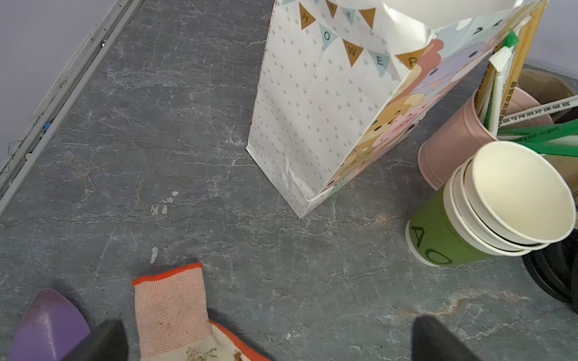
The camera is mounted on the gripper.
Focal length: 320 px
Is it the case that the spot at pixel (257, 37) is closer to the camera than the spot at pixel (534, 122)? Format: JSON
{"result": false}
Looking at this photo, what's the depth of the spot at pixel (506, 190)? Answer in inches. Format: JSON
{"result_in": 12.7}
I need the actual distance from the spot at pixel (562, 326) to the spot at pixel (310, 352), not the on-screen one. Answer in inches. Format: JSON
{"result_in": 11.8}
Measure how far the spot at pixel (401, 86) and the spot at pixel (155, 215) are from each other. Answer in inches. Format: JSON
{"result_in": 11.4}
